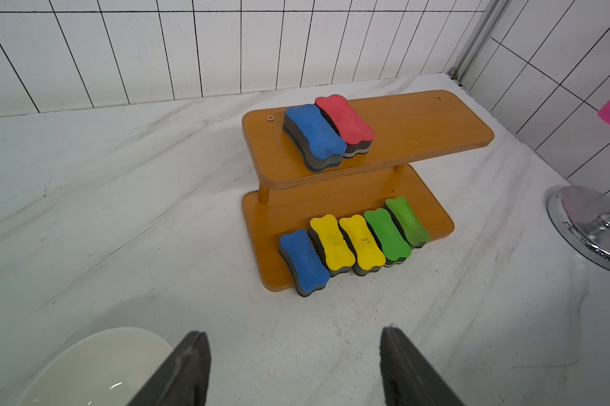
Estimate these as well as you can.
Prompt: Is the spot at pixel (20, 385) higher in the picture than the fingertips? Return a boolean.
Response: False.

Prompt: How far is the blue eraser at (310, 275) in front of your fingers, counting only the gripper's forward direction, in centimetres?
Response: 17.8 cm from the fingertips.

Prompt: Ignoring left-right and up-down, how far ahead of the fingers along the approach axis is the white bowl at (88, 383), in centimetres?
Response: Approx. 8.4 cm.

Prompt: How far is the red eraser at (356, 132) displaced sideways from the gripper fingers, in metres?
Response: For the red eraser at (356, 132): 0.068 m right.

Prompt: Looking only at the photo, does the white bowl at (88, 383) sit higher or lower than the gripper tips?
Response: The white bowl at (88, 383) is lower in the photo.

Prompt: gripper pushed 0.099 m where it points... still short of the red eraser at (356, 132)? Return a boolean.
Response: True

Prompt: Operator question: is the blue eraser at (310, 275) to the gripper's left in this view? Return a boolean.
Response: False

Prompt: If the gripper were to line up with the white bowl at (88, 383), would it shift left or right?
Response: Confirmed: left.

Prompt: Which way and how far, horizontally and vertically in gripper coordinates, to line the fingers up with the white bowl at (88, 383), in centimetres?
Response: To line the gripper up with the white bowl at (88, 383) in its own frame, it should move 17.1 cm left and 17.2 cm down.

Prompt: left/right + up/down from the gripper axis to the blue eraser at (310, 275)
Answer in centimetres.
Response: It's 2.7 cm right and 14.8 cm down in the gripper's frame.

